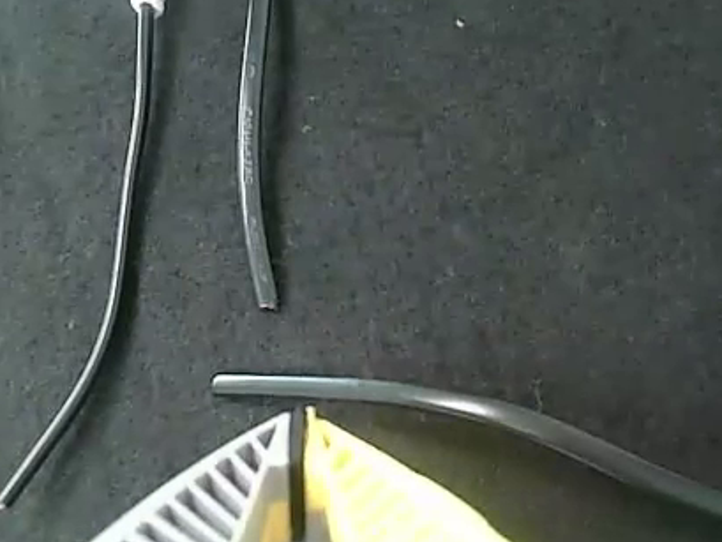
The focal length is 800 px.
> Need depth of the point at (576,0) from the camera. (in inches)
7.4 inches.
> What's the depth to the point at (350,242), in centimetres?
18.1 centimetres.
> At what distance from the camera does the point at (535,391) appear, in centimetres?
15.9 centimetres.
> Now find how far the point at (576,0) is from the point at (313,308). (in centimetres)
9.1 centimetres.
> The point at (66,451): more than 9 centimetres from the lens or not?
Yes.
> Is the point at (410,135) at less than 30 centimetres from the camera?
Yes.
